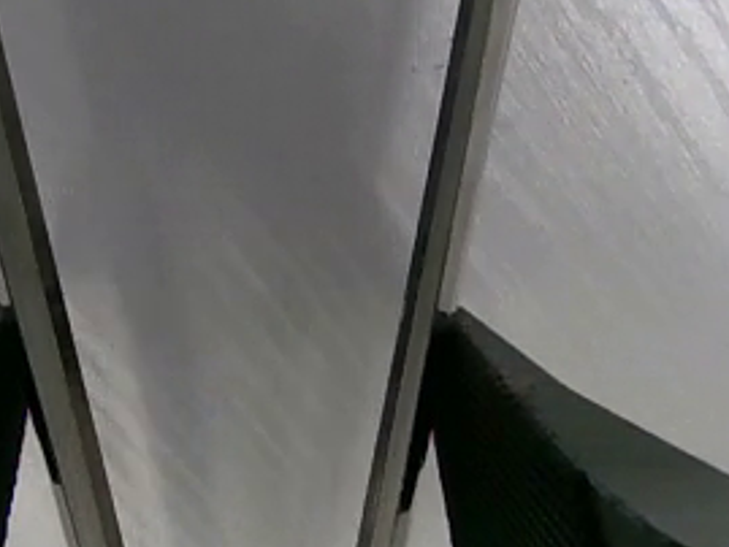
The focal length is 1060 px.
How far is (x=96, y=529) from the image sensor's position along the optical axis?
0.177 metres

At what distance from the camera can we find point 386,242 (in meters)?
0.159

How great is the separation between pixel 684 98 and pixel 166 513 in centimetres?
10.3

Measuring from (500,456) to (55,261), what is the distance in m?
0.079

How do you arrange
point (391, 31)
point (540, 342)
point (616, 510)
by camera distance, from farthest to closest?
point (540, 342) → point (391, 31) → point (616, 510)

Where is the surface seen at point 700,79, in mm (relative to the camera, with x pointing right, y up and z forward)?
(46, 27, 151)

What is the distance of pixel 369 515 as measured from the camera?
0.586 feet

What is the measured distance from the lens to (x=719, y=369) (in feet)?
0.559

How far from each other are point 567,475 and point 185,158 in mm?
81

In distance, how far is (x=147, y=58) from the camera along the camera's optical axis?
14.5cm

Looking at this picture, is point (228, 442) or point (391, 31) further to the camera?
point (228, 442)

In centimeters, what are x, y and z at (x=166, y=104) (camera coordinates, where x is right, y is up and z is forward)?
(-2.8, 2.4, 14.8)

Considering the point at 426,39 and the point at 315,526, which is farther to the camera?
the point at 315,526

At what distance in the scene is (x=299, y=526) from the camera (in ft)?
0.586

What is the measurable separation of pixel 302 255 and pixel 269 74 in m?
0.028

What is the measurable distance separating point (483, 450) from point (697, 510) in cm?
3.5

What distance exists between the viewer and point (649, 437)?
0.102 m

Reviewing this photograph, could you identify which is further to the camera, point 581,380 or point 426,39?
point 581,380

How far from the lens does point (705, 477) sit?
0.304ft

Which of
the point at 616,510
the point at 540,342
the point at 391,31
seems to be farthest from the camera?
the point at 540,342

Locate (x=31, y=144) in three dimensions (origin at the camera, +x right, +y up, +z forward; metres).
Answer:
(-0.048, 0.019, 0.149)

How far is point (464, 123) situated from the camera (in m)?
0.152
